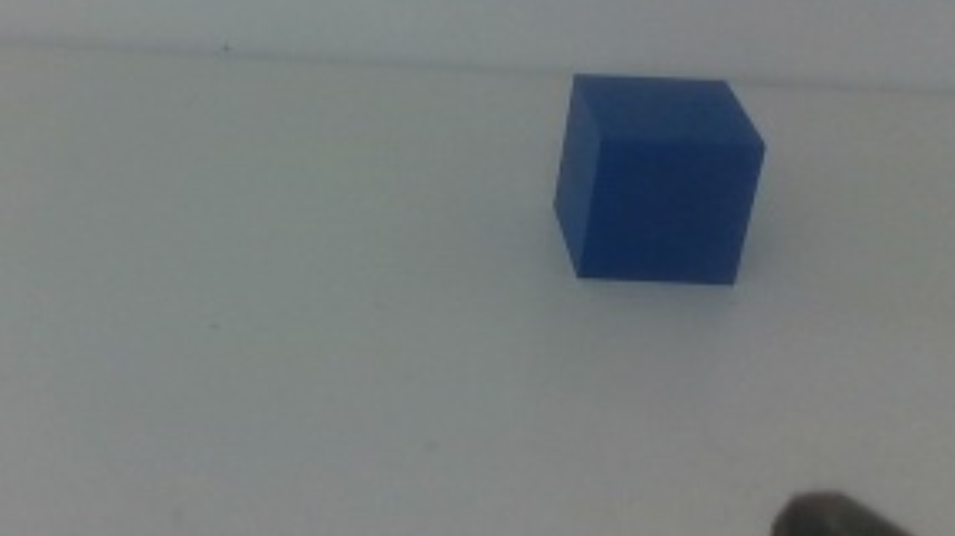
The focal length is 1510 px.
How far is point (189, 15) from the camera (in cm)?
64.0
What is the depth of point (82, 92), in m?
0.611
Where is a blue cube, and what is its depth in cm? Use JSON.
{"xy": [658, 165], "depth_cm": 46.6}
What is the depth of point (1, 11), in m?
0.645
